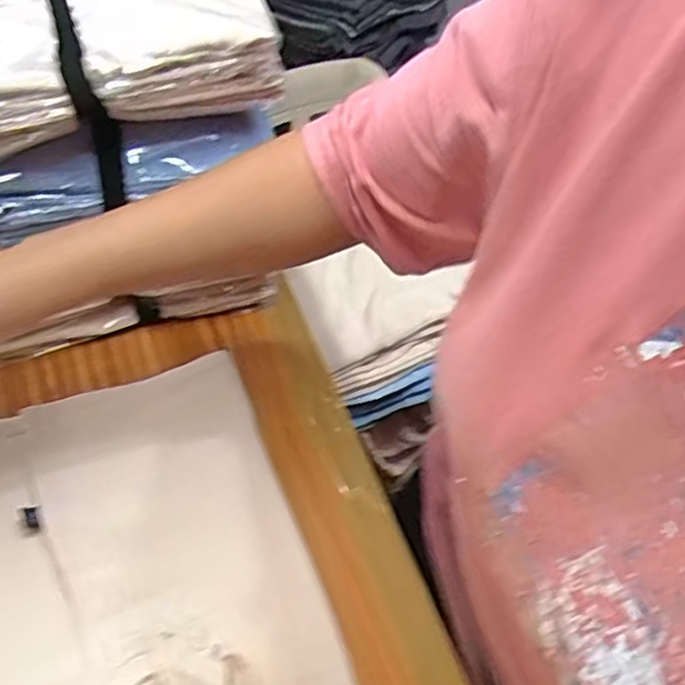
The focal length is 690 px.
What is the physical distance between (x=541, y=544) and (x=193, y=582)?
265 mm

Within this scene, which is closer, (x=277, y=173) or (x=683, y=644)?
(x=683, y=644)

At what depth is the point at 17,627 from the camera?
42.3 cm

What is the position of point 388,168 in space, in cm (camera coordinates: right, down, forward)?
(2.3, -9.1, 36.6)

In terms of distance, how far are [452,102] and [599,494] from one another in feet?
0.595

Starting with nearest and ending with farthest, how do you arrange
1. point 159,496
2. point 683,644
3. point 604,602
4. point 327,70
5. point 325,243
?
point 683,644 < point 604,602 < point 325,243 < point 159,496 < point 327,70

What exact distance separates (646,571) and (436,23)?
184.4cm

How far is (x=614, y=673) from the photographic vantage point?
0.238 meters

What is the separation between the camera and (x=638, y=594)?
0.780 feet

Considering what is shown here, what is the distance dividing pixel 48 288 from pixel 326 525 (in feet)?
0.847

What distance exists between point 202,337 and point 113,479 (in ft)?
0.534

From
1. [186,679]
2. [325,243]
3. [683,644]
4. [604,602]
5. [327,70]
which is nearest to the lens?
[683,644]

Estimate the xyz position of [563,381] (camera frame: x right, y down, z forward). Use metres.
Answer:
(0.077, 0.014, 0.256)

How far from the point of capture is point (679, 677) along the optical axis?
0.215m

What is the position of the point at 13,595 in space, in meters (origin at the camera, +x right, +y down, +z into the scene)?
(-0.219, 0.168, 0.435)

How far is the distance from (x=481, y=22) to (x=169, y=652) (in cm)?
38.2

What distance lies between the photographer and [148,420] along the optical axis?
0.525m

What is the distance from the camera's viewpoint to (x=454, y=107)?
322 millimetres

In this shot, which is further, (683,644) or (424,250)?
(424,250)

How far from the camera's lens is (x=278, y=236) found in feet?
1.348

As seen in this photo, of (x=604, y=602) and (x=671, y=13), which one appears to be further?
(x=604, y=602)

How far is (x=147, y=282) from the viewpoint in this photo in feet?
1.307

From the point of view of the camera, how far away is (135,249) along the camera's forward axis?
0.382 meters
